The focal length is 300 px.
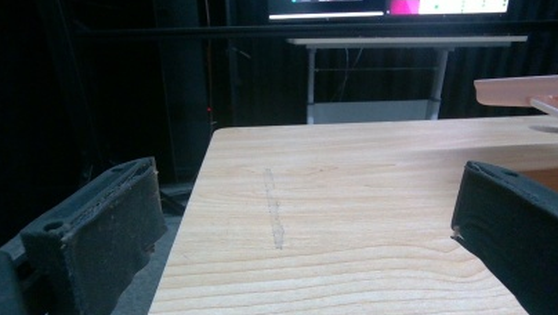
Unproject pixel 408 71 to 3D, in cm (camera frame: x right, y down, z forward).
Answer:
(63.8, -42.7, 148.1)

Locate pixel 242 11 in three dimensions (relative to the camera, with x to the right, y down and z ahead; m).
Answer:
(-0.157, -0.626, 1.290)

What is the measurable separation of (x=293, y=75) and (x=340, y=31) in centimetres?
42.7

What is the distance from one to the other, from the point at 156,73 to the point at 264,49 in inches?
19.22

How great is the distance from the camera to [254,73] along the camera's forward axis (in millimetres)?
1411

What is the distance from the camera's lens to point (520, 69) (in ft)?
4.83

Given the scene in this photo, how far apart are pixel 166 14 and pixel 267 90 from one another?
0.53 metres

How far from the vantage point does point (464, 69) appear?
58.70 inches

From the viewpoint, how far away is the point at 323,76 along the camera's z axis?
1.46 meters

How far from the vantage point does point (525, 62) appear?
145.6cm

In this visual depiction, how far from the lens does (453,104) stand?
1.52 meters

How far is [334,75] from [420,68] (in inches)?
17.00

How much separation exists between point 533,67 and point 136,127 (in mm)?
1898

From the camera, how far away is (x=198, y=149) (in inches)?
56.74

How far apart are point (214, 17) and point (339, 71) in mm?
621

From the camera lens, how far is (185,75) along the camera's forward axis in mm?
1306

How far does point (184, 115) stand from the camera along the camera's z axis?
136.0 cm

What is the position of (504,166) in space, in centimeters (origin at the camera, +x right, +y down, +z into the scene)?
(27.6, 1.1, 36.3)
